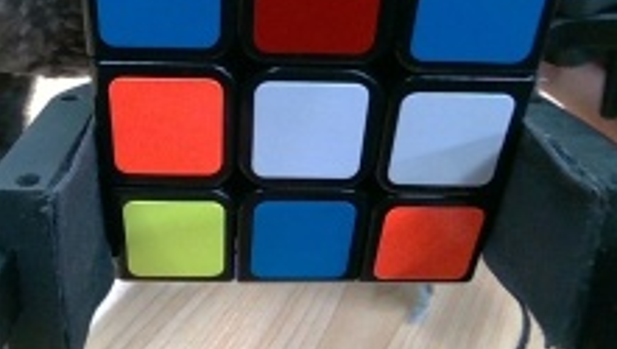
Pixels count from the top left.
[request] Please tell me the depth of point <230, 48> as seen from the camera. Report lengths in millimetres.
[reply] Around 78 millimetres.
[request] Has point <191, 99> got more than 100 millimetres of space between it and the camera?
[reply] Nope.
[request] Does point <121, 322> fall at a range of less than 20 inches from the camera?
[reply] Yep.
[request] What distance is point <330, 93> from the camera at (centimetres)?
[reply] Around 8.3 centimetres.
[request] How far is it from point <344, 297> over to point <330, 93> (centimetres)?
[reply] Around 16.4 centimetres.
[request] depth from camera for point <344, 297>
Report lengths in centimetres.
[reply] Around 23.6 centimetres.
